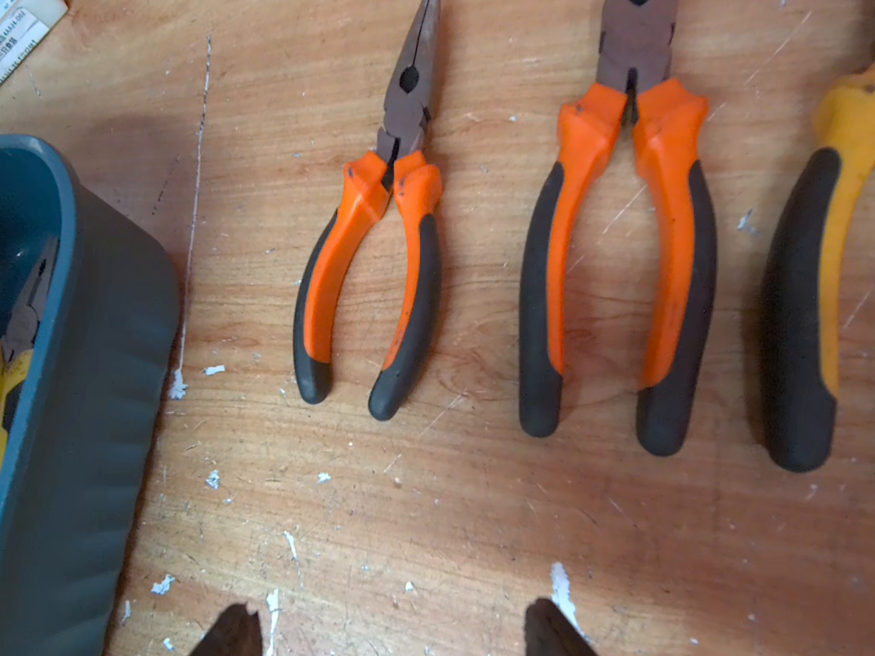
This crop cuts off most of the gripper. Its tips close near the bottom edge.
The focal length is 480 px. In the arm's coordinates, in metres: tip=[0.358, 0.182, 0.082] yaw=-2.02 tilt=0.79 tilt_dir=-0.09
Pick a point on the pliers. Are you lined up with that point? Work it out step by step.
Pliers: pixel (866, 114)
Spot straight below the gripper: (460, 577)
Offset right in the image: about 0.120 m
Offset up in the image: about 0.117 m
Image right, in the arm's axes = (cos(yaw), sin(yaw)) = (cos(-2.02), sin(-2.02)) = (-0.434, -0.901)
Image up, in the arm's axes = (-sin(yaw), cos(yaw)) = (0.901, -0.434)
Move = offset right * image right + offset up * image up = 0.120 * (-0.434, -0.901) + 0.117 * (0.901, -0.434) = (0.053, -0.159) m
Goal = tip + move = (0.358, 0.182) + (0.053, -0.159) = (0.411, 0.023) m
Distance to move = sqrt(0.053^2 + (-0.159)^2) = 0.168 m
Lined up (within 0.02 m)? 0.168 >= 0.02, so no
